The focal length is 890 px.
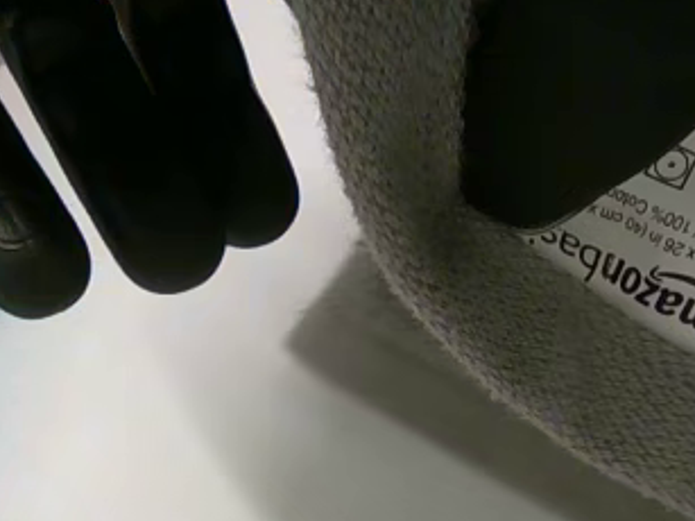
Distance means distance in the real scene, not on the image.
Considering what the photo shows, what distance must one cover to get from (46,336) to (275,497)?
14.3 centimetres

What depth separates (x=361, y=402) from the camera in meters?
0.232

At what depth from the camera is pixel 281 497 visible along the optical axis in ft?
0.744

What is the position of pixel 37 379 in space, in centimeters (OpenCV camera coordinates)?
(-11.4, 4.4, 31.7)

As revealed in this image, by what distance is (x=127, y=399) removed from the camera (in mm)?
278

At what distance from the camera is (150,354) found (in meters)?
0.284

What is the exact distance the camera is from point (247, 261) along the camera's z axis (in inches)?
11.05

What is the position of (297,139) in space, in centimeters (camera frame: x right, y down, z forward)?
(-1.7, -4.0, 29.9)

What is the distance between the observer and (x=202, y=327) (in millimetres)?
275

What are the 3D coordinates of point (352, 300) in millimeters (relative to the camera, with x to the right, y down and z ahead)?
(1, 11, 251)

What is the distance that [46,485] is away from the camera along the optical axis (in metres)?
0.279

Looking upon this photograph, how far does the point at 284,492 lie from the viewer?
0.746ft

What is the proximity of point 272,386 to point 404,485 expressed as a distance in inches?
1.98

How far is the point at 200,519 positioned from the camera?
0.236 m
